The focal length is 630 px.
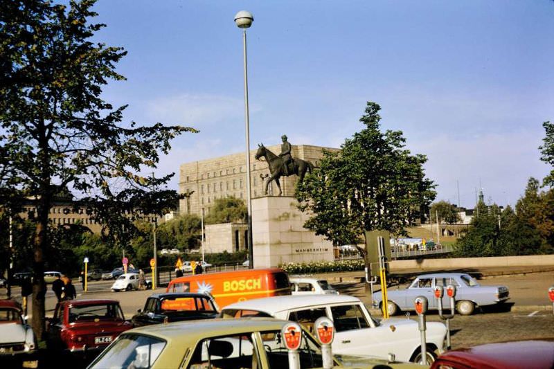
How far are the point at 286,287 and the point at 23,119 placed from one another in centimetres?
900

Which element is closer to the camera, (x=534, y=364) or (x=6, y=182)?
(x=534, y=364)

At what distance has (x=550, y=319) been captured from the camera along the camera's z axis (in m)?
18.4

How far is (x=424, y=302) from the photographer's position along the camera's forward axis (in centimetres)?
854

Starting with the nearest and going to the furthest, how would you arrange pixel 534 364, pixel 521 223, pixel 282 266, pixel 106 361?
pixel 534 364 → pixel 106 361 → pixel 282 266 → pixel 521 223

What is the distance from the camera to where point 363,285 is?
37562mm

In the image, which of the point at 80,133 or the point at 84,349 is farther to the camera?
the point at 80,133

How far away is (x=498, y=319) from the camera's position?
63.6 ft

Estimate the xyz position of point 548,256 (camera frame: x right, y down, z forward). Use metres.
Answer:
(21.31, 5.65, 49.75)

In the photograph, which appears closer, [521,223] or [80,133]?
[80,133]

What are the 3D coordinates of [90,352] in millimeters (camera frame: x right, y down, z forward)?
(-4053, 3639, 13781)

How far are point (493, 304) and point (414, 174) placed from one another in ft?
59.5

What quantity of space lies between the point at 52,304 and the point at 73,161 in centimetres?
2481

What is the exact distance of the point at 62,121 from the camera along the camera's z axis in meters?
17.0

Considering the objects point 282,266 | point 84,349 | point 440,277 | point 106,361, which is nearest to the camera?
point 106,361

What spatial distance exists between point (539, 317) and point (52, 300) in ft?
110

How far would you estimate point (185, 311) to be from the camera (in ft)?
47.2

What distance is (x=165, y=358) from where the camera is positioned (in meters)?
5.37

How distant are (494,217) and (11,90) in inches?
2200

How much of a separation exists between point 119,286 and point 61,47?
3615cm

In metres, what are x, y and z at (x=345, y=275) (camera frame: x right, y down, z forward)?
(4.85, 6.38, 44.62)

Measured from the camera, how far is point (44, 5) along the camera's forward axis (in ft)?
54.4

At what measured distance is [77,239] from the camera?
19.0 meters
